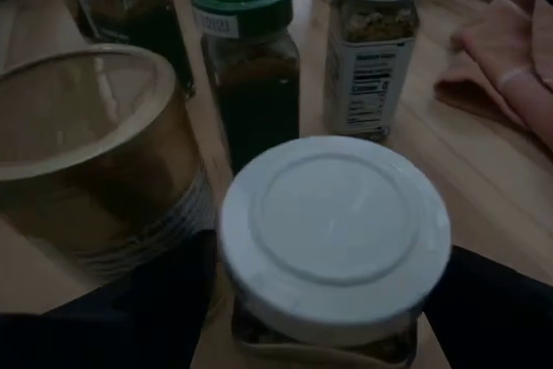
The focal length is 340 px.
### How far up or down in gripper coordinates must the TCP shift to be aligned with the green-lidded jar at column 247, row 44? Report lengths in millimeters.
up: 63mm

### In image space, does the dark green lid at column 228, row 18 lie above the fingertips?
yes

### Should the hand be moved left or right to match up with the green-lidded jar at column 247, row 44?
left

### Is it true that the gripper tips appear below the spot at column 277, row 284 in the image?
no

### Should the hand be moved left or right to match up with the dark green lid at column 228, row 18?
left

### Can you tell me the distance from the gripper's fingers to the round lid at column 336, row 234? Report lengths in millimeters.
32mm

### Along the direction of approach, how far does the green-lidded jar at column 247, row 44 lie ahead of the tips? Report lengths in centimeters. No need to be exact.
7cm

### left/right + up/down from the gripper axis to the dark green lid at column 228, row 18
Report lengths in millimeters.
left: 34mm, then up: 72mm

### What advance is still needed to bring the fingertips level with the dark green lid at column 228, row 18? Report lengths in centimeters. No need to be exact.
6cm

